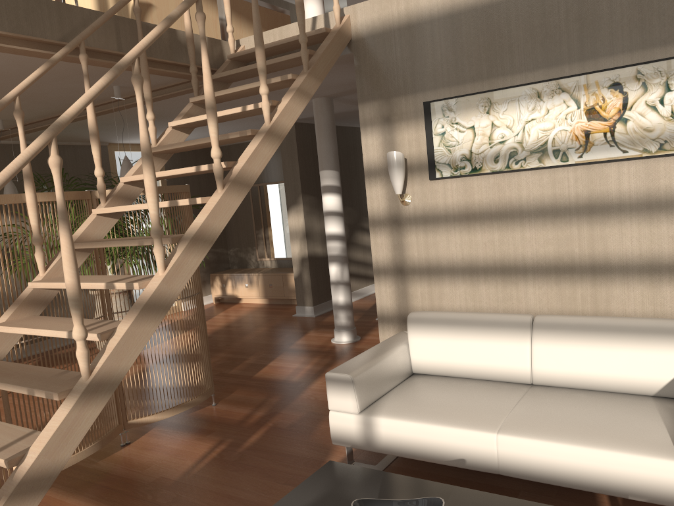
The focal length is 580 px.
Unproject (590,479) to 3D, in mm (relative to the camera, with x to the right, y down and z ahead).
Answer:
(1016, 910, 2343)

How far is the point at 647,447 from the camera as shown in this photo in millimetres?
2276

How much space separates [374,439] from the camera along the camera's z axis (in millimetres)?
2884

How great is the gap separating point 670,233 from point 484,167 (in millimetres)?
1058

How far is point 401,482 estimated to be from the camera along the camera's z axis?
92.8 inches

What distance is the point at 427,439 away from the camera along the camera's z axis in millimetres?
2721

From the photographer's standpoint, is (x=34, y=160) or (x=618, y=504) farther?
(x=34, y=160)

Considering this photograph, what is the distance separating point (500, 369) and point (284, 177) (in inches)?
181

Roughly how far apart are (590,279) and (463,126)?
1.16m

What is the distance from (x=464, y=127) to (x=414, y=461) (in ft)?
6.44

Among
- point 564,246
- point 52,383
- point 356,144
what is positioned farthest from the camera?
point 356,144

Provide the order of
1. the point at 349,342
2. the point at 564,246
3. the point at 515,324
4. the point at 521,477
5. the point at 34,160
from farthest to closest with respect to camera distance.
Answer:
the point at 34,160 → the point at 349,342 → the point at 564,246 → the point at 515,324 → the point at 521,477

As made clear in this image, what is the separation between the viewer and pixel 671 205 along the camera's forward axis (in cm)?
303

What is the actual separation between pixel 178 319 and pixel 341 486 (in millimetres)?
5929

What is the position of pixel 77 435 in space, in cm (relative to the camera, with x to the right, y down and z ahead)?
(-96, 68, 216)

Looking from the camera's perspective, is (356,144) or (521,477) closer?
(521,477)

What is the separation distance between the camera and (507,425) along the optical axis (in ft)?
8.50

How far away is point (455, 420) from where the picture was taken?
2701 millimetres

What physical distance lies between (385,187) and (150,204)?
71.6 inches

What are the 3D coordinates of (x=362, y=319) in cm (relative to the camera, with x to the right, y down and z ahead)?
(29, 77, 676)

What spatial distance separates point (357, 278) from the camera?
319 inches

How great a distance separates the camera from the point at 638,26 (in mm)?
2995

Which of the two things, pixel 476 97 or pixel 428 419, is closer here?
pixel 428 419
